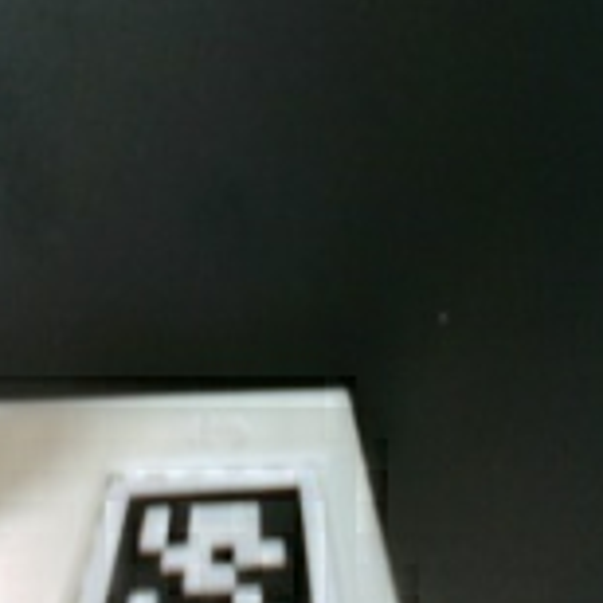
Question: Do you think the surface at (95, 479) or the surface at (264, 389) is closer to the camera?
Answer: Between the surface at (95, 479) and the surface at (264, 389), the one that comes first in depth is the surface at (95, 479).

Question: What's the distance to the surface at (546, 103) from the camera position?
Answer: The depth of the surface at (546, 103) is 10cm.

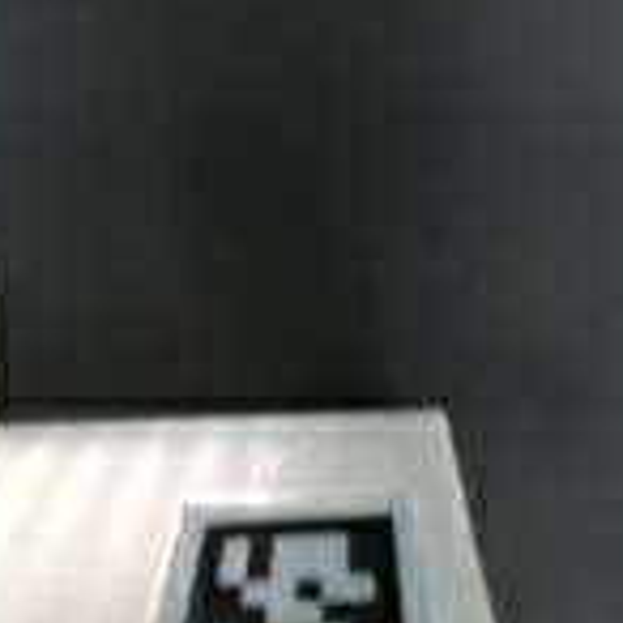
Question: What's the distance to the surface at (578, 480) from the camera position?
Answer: The depth of the surface at (578, 480) is 9cm.

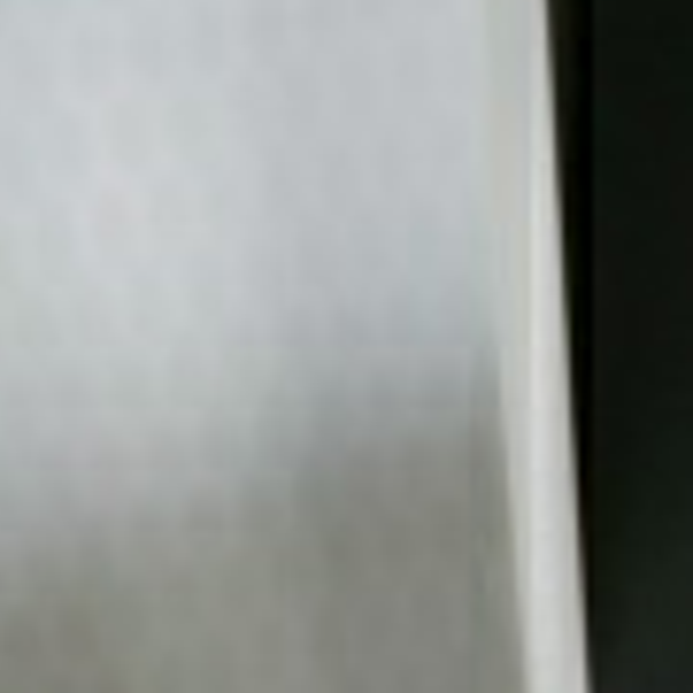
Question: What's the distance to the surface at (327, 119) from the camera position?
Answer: The depth of the surface at (327, 119) is 15cm.

